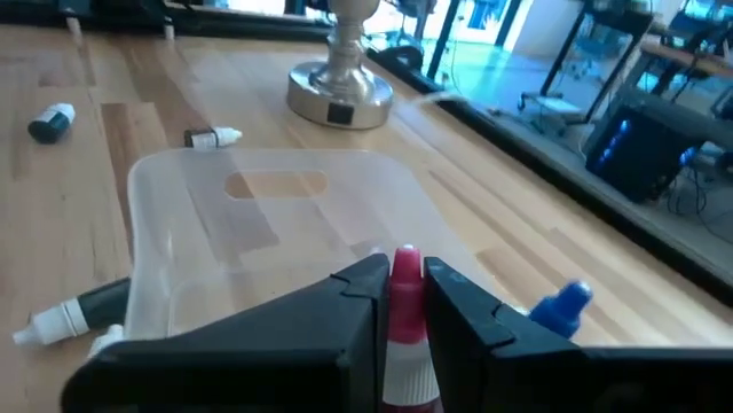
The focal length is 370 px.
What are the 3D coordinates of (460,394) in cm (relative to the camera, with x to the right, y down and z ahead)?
(1.7, 3.6, 7.2)

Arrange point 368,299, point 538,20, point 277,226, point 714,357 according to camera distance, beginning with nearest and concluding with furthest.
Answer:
point 714,357 < point 368,299 < point 277,226 < point 538,20

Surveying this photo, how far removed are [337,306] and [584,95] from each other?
4396mm

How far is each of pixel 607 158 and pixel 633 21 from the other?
121.2 centimetres

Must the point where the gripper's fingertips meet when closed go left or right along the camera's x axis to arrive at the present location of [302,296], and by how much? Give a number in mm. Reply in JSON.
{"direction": "left", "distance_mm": 24}

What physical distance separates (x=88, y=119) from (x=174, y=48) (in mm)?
218

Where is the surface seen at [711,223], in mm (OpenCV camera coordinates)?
(2159, 100, 2349)

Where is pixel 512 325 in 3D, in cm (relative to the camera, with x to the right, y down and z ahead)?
(2.5, 2.1, 6.6)

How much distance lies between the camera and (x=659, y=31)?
2722 mm

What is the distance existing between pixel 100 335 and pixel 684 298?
0.415 metres

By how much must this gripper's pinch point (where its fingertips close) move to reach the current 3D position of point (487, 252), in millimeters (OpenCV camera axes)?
(81, 18, 190)

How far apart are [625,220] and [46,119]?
51.6 cm

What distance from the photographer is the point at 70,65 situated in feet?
1.281

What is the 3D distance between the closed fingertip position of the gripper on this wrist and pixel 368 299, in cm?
3.7

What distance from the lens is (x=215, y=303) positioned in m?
0.209

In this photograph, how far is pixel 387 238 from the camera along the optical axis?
0.286 metres

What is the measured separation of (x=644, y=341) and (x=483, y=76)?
3965mm

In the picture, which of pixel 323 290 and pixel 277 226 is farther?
pixel 277 226

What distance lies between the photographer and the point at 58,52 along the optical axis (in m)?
0.411

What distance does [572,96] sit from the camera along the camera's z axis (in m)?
3.666

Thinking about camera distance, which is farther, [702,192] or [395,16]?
[395,16]

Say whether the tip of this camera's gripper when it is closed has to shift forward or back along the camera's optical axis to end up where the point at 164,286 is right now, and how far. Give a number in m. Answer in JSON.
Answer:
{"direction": "forward", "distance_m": 0.101}

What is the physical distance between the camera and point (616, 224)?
1.223 feet

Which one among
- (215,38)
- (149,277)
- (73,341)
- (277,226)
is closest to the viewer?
(73,341)

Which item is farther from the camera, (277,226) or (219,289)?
(277,226)

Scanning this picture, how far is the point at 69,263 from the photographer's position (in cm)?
20.8

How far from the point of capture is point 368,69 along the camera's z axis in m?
0.605
